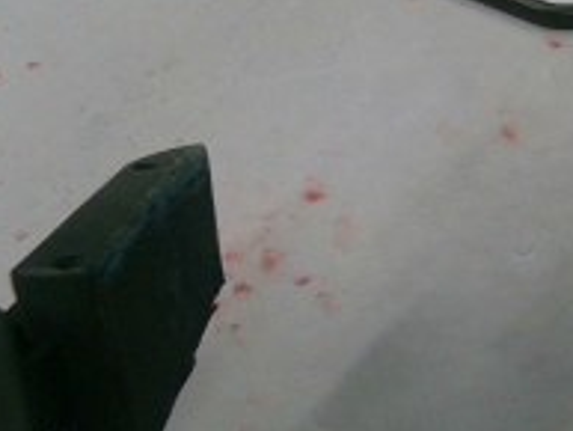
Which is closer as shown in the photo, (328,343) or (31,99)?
(328,343)

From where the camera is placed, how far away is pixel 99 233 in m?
0.086

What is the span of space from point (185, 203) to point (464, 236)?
0.059 metres

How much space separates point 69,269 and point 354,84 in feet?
0.323

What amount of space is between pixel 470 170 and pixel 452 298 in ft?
0.100

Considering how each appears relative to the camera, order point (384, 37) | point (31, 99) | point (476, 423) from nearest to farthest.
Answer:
point (476, 423) → point (384, 37) → point (31, 99)

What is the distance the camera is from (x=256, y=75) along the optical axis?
172 millimetres

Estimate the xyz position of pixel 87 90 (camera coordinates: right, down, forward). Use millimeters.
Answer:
(-53, -34, 188)

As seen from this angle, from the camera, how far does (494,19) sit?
158 mm

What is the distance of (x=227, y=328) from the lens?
0.447 ft

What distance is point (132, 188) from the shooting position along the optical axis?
0.097 meters

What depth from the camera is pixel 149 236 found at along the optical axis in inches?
3.52

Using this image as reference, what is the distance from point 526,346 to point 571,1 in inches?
3.48

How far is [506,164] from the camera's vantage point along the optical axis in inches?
5.33

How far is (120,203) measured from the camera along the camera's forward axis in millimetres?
93

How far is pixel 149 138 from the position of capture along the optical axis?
171mm

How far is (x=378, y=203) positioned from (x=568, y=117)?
47 mm

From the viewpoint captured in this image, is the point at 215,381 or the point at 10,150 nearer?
the point at 215,381

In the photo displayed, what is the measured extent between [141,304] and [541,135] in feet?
0.310

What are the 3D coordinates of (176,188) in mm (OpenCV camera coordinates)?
(-15, -4, 99)

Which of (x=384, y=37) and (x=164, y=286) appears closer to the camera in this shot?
(x=164, y=286)

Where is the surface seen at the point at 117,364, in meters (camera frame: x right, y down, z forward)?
(-0.020, 0.018, 0.081)

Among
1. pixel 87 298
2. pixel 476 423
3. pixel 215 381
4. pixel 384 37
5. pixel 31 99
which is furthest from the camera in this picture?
pixel 31 99
